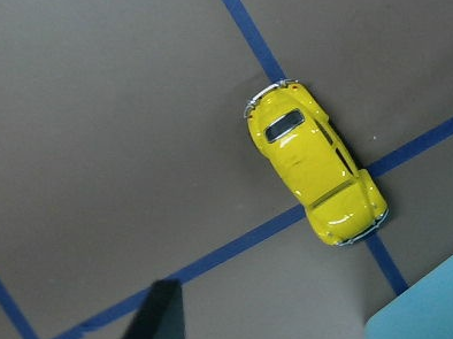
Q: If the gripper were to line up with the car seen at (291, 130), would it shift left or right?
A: left
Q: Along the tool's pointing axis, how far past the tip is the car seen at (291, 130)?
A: 15.6 centimetres
